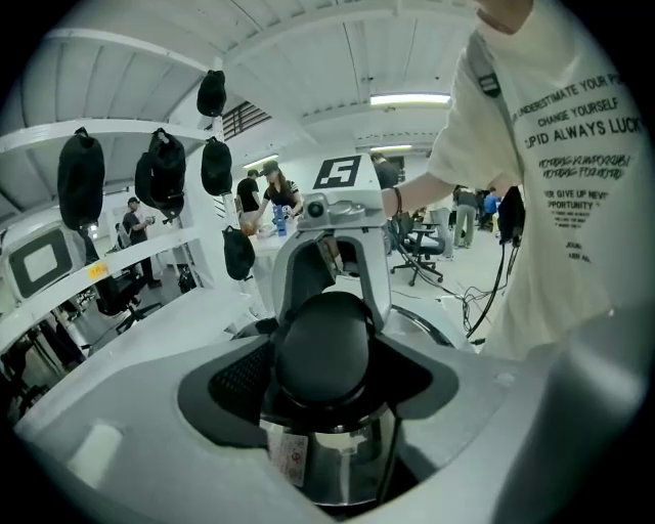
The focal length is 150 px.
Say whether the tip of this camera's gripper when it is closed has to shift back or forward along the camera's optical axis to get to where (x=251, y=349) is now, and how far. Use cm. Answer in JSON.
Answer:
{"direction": "back", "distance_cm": 3.0}

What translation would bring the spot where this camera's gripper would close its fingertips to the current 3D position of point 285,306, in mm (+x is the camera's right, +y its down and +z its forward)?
(-38, -16, 8)

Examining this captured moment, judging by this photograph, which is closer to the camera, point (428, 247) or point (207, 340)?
point (207, 340)

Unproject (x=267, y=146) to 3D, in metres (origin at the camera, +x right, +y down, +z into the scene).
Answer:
(-1.519, -3.108, 3.572)

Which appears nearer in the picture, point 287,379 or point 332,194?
point 287,379

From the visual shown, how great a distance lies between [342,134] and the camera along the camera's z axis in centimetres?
349.6

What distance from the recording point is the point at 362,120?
2.842 meters

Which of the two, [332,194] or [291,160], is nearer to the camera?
[332,194]

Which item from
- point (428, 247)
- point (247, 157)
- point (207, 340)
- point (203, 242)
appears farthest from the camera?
point (247, 157)

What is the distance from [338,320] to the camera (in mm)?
103

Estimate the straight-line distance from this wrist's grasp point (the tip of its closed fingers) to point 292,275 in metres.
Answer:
0.060

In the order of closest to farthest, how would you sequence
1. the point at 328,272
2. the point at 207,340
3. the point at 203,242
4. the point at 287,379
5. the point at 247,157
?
the point at 287,379 < the point at 328,272 < the point at 207,340 < the point at 203,242 < the point at 247,157

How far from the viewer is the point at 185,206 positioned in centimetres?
80.2

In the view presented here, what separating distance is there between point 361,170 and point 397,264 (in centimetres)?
234.8

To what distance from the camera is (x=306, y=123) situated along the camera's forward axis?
8.298 feet

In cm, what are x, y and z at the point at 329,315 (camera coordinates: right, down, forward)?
(0.4, 4.0, 10.6)

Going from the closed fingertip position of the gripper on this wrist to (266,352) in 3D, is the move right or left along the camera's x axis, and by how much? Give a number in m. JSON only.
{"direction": "left", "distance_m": 0.046}

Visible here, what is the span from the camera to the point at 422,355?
2.59 inches

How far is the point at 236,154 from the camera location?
3568 mm

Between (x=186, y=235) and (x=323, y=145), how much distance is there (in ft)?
14.588

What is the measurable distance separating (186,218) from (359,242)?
3.980ft

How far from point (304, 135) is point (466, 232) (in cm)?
403.4

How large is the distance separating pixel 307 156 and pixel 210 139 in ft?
13.435

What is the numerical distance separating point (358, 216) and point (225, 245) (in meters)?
0.662

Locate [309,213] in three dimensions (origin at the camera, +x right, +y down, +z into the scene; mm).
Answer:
(-14, -50, 161)

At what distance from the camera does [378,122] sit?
293.3 cm

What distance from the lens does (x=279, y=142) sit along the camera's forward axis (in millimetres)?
3515
